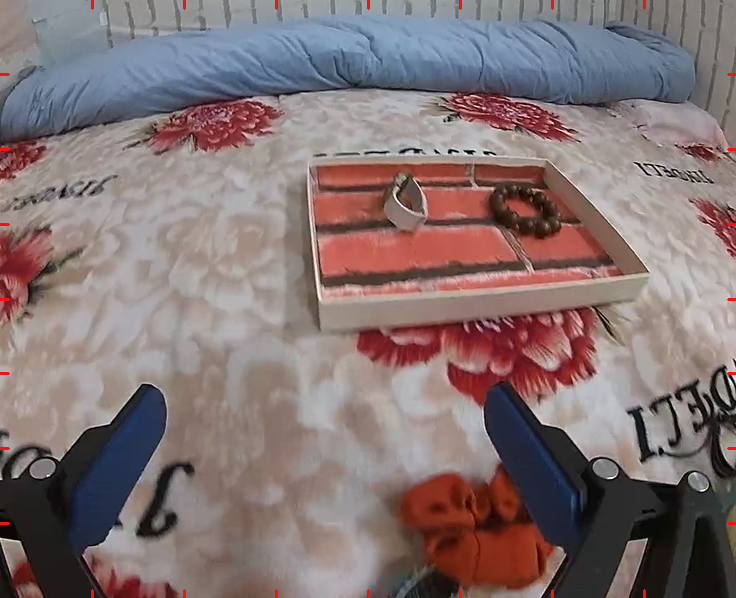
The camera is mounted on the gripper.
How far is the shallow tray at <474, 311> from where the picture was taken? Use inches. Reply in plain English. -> The camera is 11.8 inches from the shallow tray at <474, 311>.
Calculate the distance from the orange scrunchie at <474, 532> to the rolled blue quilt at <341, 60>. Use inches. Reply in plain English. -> Around 32.4 inches.
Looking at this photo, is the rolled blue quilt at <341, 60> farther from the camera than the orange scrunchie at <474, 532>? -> yep
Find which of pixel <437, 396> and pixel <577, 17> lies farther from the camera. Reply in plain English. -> The more distant is pixel <577, 17>.
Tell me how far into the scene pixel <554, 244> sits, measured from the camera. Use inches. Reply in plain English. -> It's 15.4 inches away.
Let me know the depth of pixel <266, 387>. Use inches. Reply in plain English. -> Approximately 10.2 inches.
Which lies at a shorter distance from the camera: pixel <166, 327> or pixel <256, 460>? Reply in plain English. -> Pixel <256, 460> is in front.
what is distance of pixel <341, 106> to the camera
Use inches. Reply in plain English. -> Depth: 26.3 inches.
